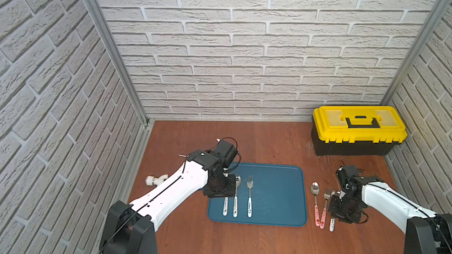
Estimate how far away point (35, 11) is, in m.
0.609
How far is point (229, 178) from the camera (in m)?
0.764
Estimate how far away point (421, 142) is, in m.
0.931
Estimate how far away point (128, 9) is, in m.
0.848
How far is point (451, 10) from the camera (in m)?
0.804
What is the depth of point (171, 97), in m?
1.165
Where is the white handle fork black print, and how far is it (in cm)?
(250, 183), 99.7 cm
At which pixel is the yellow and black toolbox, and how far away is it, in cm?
(336, 130), 97.7 cm
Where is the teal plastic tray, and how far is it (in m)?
(278, 191), 0.978 m
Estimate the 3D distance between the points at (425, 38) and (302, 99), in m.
0.511
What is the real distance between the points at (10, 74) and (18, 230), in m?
0.368
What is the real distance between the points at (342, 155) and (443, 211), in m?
0.405
